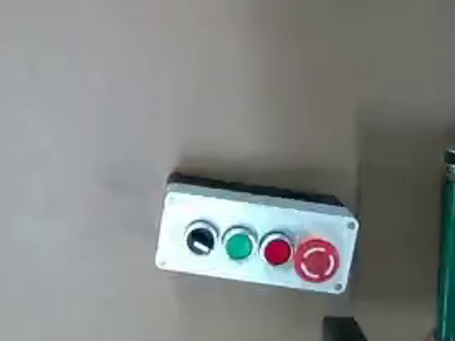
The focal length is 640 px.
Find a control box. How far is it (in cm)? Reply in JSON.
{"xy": [237, 232], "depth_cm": 55.1}
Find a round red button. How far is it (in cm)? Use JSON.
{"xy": [318, 259], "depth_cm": 54.0}
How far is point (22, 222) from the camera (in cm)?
63.0
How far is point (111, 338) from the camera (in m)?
0.649
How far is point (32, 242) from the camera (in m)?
0.633
